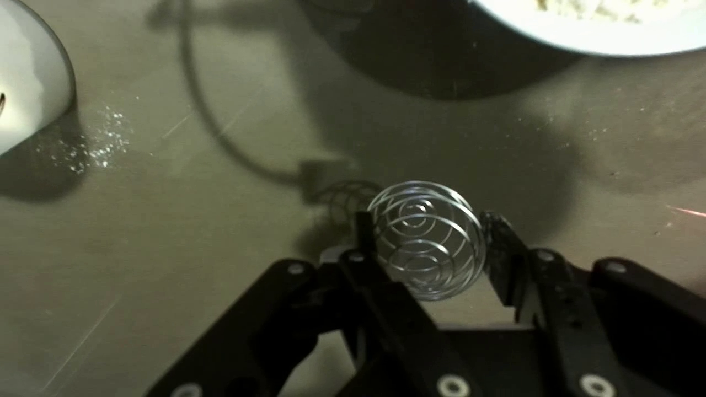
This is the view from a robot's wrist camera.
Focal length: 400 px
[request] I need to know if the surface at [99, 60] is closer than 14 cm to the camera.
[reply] No.
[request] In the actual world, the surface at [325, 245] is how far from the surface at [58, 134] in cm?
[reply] ~17.0 cm.
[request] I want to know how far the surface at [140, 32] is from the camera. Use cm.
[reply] ~20.1 cm.
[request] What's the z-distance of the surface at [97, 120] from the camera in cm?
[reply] ~22.9 cm.
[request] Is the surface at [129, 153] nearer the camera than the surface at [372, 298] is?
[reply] No.
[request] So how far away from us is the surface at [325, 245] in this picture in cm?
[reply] ~26.8 cm.
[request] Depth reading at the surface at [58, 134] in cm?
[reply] ~23.6 cm.
